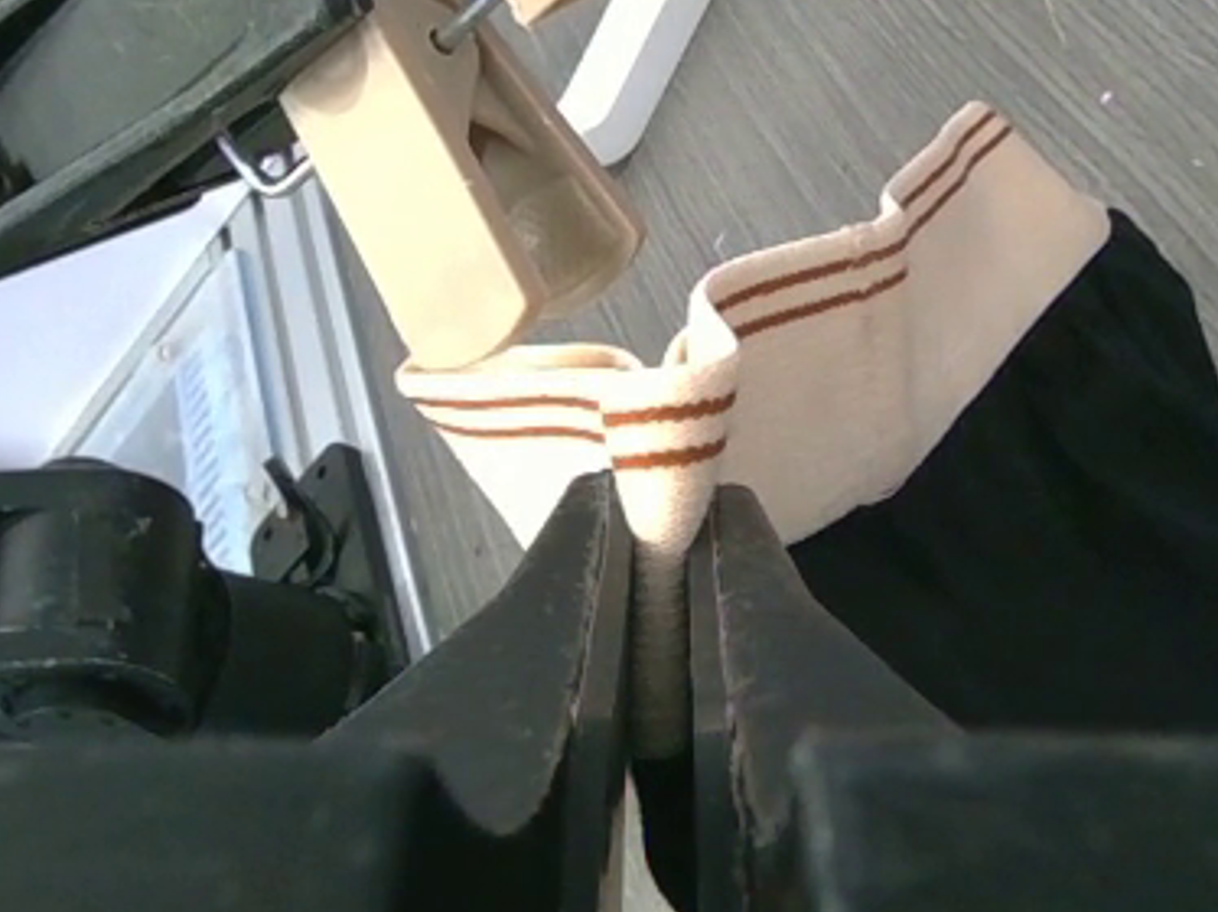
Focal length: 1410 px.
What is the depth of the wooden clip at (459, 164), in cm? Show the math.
Actual size ~ 3.9 cm
Edges: (375, 8), (543, 321)
Apparent size = sqrt((543 - 375)**2 + (321 - 8)**2) = 355 px
Depth = focal length * actual size / apparent size = 1410 * 3.9 / 355 = 15.5 cm
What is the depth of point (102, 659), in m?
0.409
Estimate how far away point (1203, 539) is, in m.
0.241
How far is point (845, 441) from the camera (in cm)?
16.8
